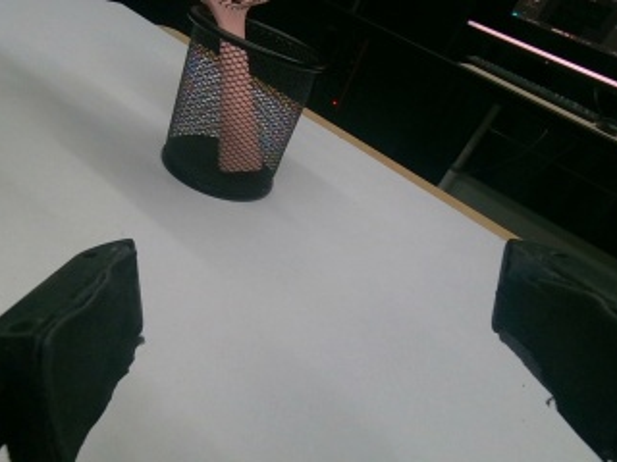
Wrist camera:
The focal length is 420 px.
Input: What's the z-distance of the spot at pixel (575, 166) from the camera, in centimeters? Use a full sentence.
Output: The camera sees the spot at pixel (575, 166) at a depth of 151.3 cm.
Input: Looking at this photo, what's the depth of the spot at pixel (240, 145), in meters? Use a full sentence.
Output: The spot at pixel (240, 145) sits 0.260 m from the camera.
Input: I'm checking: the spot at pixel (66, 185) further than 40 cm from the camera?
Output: no
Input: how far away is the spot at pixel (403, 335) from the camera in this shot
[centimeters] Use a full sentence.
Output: Measured from the camera, the spot at pixel (403, 335) is 23.6 cm away.
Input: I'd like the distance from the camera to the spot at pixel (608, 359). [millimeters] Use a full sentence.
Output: The range from the camera to the spot at pixel (608, 359) is 66 mm.
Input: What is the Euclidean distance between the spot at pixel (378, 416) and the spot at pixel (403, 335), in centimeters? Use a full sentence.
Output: The 3D distance between the spot at pixel (378, 416) and the spot at pixel (403, 335) comes to 6.2 cm.
